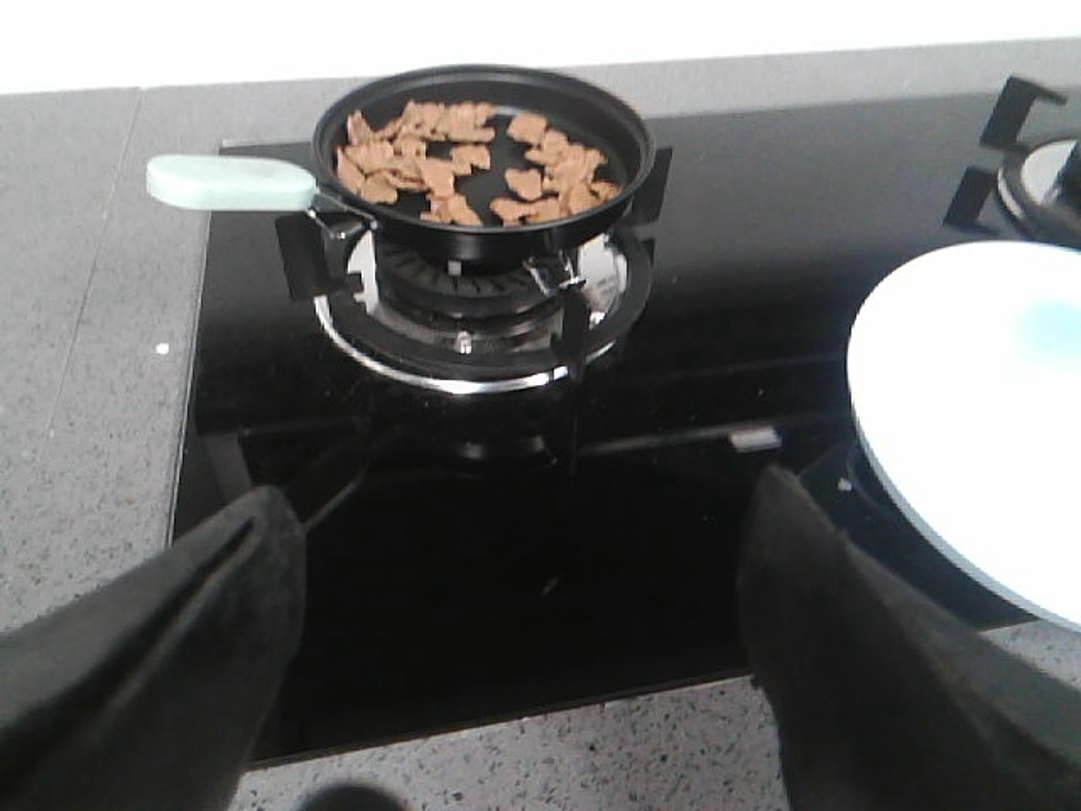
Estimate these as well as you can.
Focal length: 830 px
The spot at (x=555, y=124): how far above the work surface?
It's 7.0 cm up.
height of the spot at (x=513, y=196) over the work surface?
Its height is 6.9 cm.
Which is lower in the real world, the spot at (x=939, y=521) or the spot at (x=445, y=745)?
The spot at (x=445, y=745) is lower.
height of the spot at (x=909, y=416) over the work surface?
It's 4.7 cm up.
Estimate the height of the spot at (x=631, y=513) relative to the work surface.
It's 0.0 cm up.
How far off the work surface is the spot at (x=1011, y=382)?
It's 4.3 cm up.
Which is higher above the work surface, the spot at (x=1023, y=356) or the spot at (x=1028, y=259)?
The spot at (x=1028, y=259) is higher.
